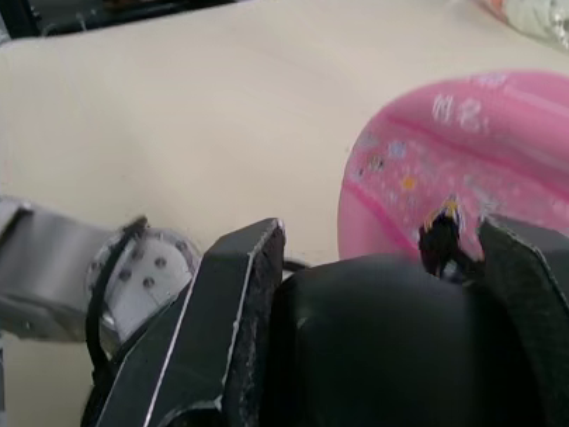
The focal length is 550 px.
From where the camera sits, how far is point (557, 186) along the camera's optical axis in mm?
224

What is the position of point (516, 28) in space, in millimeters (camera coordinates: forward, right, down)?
(630, 275, -220)

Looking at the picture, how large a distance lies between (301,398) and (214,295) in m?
0.02

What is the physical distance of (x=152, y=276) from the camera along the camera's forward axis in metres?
0.27

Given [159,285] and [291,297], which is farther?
[159,285]

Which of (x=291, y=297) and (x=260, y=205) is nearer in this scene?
(x=291, y=297)

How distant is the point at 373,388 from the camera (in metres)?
0.07

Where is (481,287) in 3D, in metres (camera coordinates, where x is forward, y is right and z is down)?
(0.083, 0.030, 0.011)

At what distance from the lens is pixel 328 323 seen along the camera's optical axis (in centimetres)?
7.3

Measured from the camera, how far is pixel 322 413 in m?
0.07

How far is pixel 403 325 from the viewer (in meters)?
0.07

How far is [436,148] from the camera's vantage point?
0.883ft

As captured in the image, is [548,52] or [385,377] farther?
[548,52]

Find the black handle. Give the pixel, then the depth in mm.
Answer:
(391, 395), 66 mm

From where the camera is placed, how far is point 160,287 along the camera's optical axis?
0.27 metres

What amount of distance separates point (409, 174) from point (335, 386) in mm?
225

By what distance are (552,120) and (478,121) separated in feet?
0.11

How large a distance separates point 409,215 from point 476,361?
0.699 feet
